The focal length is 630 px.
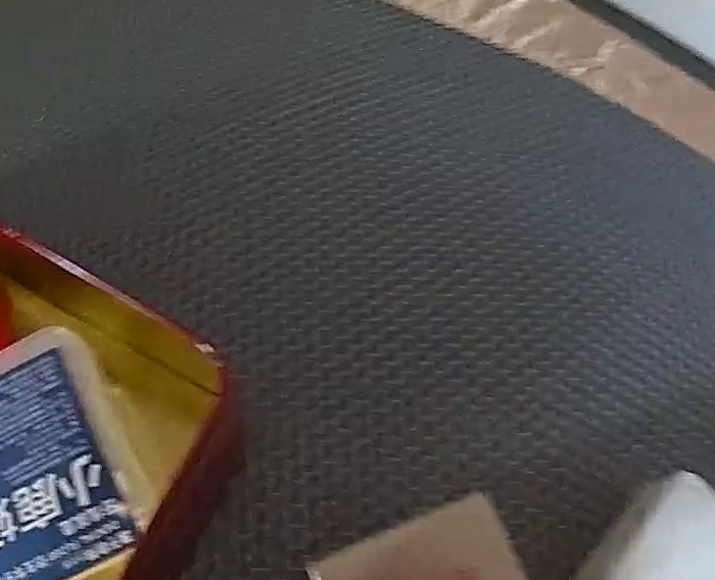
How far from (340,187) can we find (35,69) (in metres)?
0.17

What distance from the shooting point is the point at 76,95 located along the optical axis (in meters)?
0.25

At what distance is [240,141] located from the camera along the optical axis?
244mm

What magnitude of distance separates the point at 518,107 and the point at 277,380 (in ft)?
0.52

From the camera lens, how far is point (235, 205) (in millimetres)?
229

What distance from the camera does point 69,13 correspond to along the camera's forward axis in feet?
0.93

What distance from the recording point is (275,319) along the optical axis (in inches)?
8.23

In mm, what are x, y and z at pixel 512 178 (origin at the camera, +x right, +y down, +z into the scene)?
(60, -46, 245)

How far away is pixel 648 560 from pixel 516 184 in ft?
0.50

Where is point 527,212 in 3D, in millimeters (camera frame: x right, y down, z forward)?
(65, -31, 238)

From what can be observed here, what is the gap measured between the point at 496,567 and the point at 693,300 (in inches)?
5.98

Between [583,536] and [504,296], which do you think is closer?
[583,536]

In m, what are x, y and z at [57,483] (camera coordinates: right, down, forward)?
(-0.075, 0.044, 0.138)

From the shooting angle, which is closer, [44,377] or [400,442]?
[44,377]

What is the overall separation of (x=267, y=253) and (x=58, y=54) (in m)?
0.16

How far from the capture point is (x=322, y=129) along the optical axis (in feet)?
0.82

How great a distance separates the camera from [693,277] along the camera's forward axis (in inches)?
9.18

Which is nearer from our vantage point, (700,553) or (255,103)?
(700,553)

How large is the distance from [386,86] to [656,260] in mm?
134

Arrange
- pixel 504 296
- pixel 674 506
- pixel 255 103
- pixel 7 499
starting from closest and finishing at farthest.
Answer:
1. pixel 7 499
2. pixel 674 506
3. pixel 504 296
4. pixel 255 103

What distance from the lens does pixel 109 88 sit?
0.26 m

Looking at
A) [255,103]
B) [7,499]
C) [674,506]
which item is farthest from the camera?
[255,103]

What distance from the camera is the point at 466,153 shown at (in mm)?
249
